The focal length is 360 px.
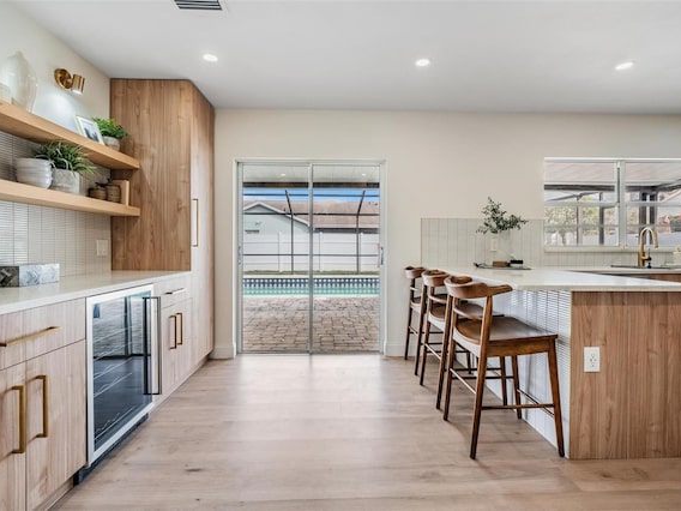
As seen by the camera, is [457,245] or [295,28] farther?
[457,245]

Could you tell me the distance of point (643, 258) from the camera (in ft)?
11.4

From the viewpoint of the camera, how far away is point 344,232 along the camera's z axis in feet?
14.1

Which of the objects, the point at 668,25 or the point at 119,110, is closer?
the point at 668,25

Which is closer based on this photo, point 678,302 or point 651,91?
point 678,302

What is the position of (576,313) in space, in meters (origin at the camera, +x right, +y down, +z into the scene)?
(1.22, 0.30, 1.84)

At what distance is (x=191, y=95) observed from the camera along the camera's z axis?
302cm

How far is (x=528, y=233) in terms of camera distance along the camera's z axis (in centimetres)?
374

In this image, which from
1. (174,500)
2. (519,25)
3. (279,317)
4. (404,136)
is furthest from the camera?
(279,317)

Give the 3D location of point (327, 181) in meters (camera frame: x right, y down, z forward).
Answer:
(-0.13, -0.80, 3.90)

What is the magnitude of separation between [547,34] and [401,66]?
991 mm

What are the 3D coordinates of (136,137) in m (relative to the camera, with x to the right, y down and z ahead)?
(-1.71, -0.99, 3.00)

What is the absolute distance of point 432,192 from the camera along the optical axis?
12.2 feet

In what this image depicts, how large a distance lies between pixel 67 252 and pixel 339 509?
243cm

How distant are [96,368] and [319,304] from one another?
4057 millimetres

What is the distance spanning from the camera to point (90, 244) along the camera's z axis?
276cm

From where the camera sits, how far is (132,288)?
2.07 meters

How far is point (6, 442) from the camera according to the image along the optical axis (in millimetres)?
1249

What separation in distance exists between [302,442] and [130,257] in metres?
2.10

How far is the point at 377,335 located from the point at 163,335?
2514mm

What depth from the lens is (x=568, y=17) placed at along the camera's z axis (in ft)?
7.14

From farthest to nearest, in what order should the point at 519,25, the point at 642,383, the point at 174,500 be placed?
the point at 519,25, the point at 642,383, the point at 174,500

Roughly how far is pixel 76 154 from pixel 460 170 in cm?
328
